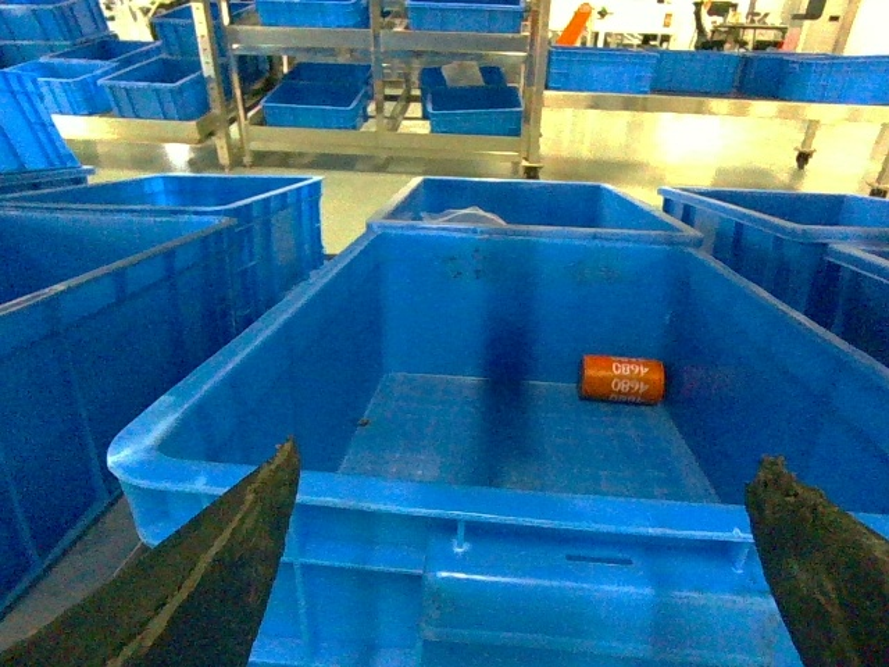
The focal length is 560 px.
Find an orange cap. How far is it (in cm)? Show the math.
Pixel: (609, 378)
Edges: (581, 376), (664, 383)
Size in pixels = √((664 − 581)² + (383 − 376)²) = 83 px
Real size ≈ 7.9 cm
Distance from the camera = focal length × real size ÷ size in pixels = 560 × 7.9 ÷ 83 = 53.3 cm
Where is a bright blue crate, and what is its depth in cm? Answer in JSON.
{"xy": [479, 507], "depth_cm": 16.5}
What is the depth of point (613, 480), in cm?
45.0
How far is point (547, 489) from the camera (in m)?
0.438
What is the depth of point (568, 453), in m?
0.482
